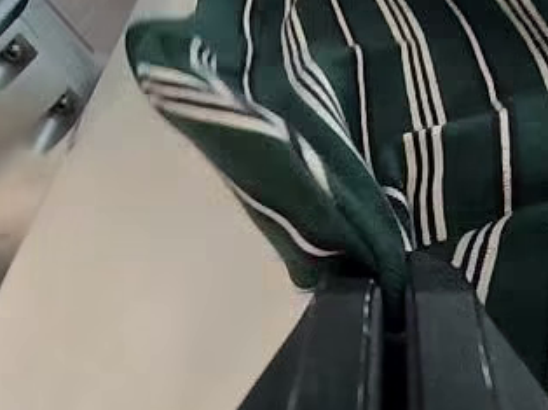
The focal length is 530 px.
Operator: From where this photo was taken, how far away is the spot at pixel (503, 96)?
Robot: 14.0cm
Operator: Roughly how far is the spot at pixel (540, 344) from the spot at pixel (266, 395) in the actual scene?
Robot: 5.9cm
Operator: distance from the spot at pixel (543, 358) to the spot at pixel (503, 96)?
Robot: 7.7cm
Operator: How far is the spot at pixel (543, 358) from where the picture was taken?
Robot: 9.1cm
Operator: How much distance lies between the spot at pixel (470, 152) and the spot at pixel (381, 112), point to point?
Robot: 3.6cm
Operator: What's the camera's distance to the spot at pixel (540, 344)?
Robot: 9.2cm
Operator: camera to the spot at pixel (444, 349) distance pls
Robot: 6.2cm
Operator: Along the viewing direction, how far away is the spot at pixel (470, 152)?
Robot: 12.9cm
